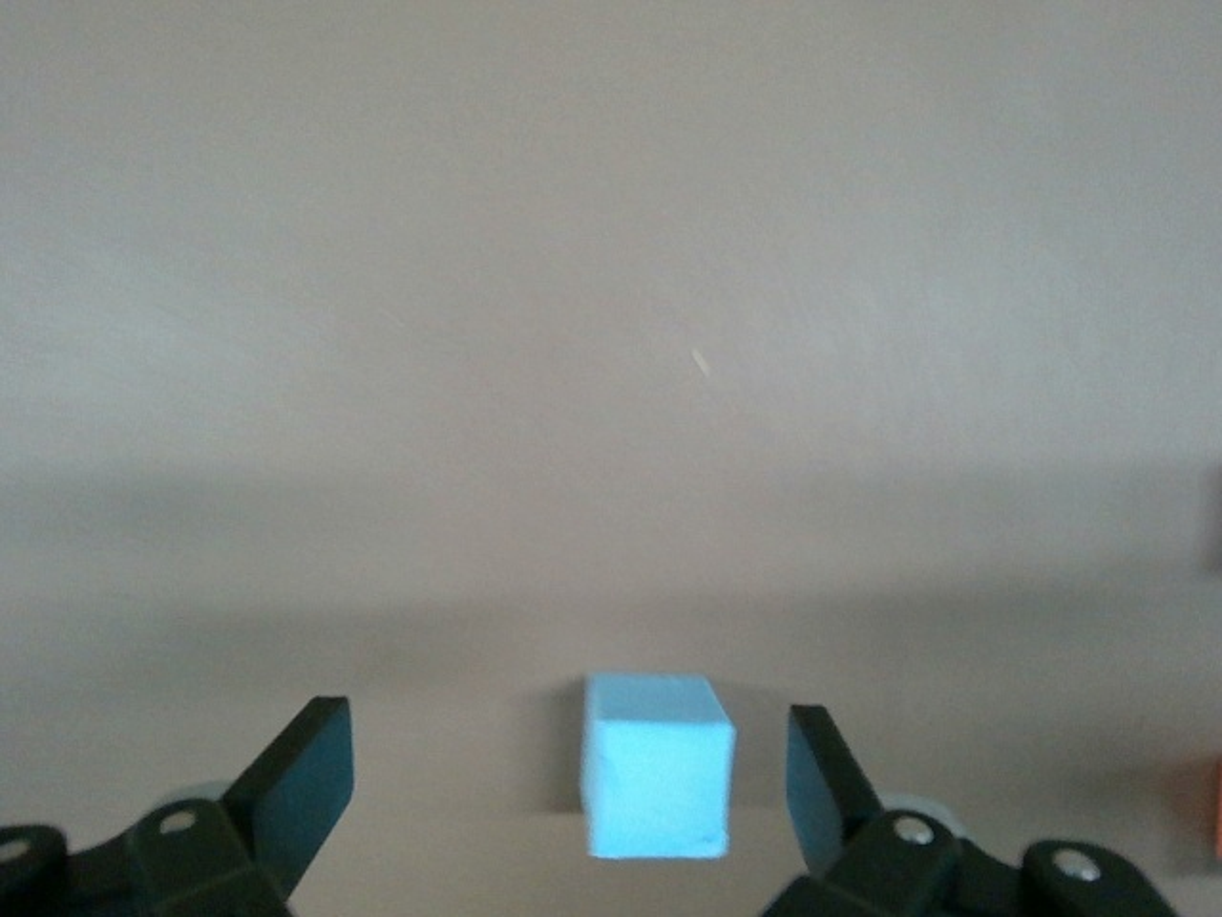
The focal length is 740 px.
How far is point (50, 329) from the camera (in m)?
0.333
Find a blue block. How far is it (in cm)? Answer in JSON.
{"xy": [653, 763], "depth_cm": 31.1}
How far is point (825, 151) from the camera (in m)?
0.355
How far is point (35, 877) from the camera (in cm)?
9.3
